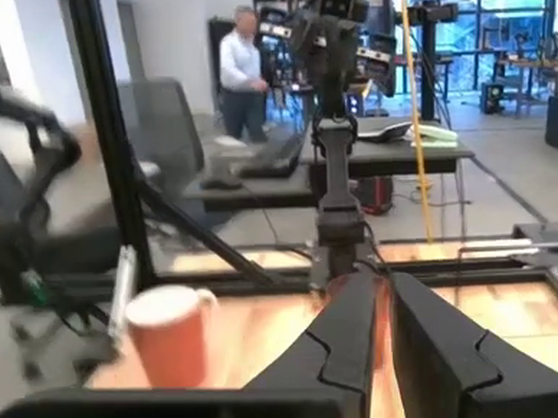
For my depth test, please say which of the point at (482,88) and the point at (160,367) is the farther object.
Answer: point at (482,88)
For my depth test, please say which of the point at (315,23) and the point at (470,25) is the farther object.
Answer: point at (470,25)
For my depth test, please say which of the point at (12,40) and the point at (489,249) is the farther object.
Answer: point at (12,40)
